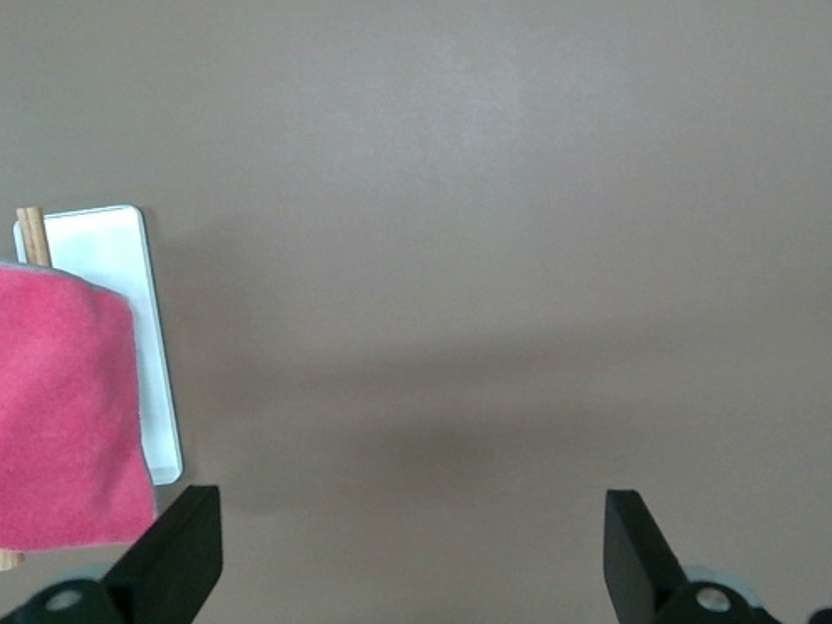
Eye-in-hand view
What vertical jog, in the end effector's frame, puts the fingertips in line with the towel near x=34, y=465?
down 10.5 centimetres

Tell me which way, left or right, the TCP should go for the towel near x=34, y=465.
left

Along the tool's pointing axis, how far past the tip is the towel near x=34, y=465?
roughly 26.7 centimetres

